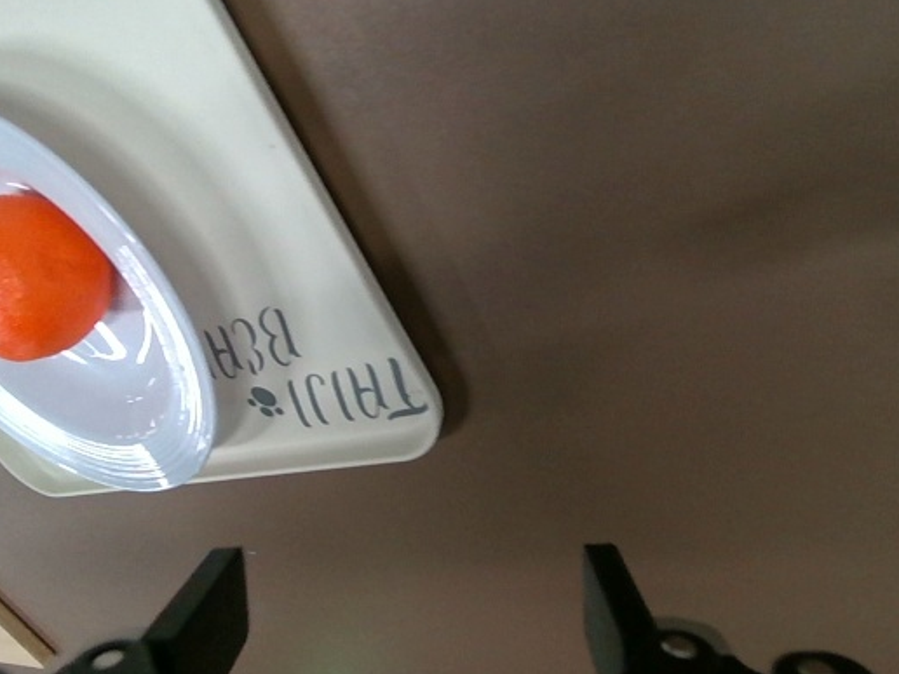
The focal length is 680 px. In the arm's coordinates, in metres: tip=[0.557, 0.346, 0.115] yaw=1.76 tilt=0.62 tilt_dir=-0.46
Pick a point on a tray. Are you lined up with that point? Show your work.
Tray: pixel (335, 401)
Spot straight below the gripper: (552, 313)
Error right in the image ≈ -0.101 m
Error up in the image ≈ -0.074 m
Image right, in the arm's axes = (cos(yaw), sin(yaw)) = (cos(1.76), sin(1.76)) = (-0.188, 0.982)
Image up, in the arm's axes = (-sin(yaw), cos(yaw)) = (-0.982, -0.188)
Move = error right × image right + error up × image up = -0.101 × (-0.188, 0.982) + (-0.074) × (-0.982, -0.188) = (0.092, -0.085) m
Goal = tip + move = (0.557, 0.346) + (0.092, -0.085) = (0.649, 0.261) m
Length of the move = √(0.092² + (-0.085)²) = 0.125 m
Lined up (within 0.02 m)? 0.125 ≥ 0.02, so no
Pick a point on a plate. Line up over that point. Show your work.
Plate: pixel (161, 413)
Spot straight below the gripper: (552, 313)
Error right in the image ≈ -0.198 m
Error up in the image ≈ -0.099 m
Image right, in the arm's axes = (cos(yaw), sin(yaw)) = (cos(1.76), sin(1.76)) = (-0.188, 0.982)
Image up, in the arm's axes = (-sin(yaw), cos(yaw)) = (-0.982, -0.188)
Move = error right × image right + error up × image up = -0.198 × (-0.188, 0.982) + (-0.099) × (-0.982, -0.188) = (0.134, -0.176) m
Goal = tip + move = (0.557, 0.346) + (0.134, -0.176) = (0.691, 0.170) m
Length of the move = √(0.134² + (-0.176)²) = 0.221 m
Lined up to begin with (within 0.02 m)? 0.221 ≥ 0.02, so no
